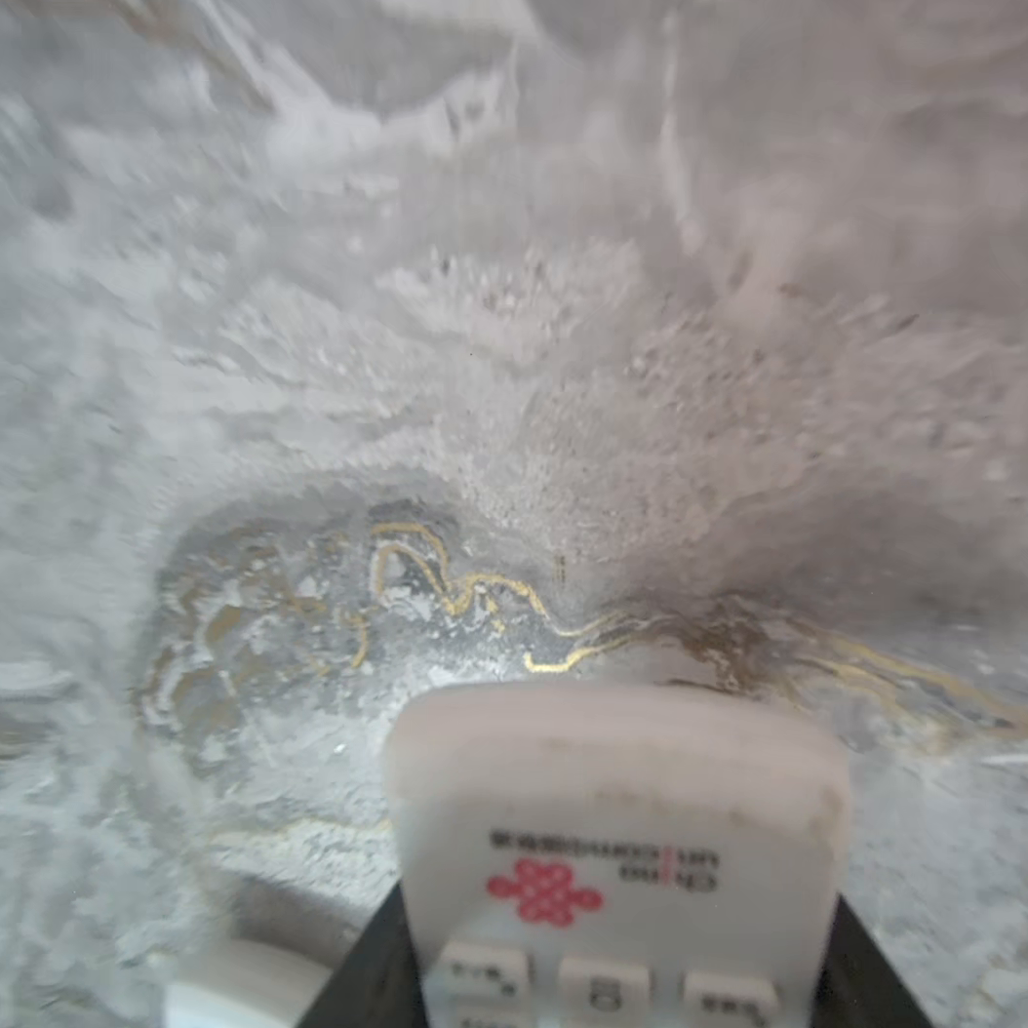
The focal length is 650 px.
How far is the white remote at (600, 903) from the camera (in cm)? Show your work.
Physical size ≈ 4.6 cm
Edges: (405, 903), (835, 903)
Size in the image = 835 - 405 = 430 px
Distance from the camera = focal length × physical size / size in the image = 650 × 4.6 / 430 = 7.0 cm
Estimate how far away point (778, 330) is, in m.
0.10
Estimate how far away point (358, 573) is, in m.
0.14
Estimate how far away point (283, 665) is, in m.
0.15
